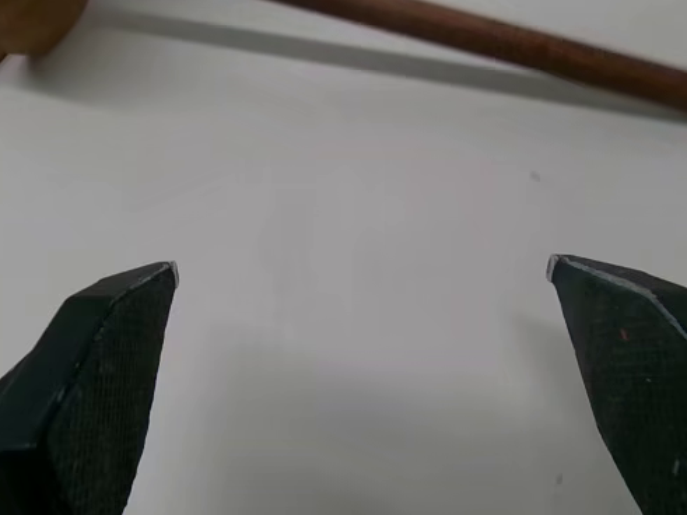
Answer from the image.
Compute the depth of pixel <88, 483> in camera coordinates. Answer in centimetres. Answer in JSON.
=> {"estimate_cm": 6.5}
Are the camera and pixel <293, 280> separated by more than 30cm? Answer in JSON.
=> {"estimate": false}
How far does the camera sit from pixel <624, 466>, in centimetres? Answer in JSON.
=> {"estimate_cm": 8.2}
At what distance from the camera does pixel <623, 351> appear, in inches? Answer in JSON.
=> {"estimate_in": 3.3}
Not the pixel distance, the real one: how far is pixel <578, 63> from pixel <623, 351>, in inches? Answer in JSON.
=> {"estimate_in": 4.7}
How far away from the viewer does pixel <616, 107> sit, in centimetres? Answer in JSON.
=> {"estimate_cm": 18.1}
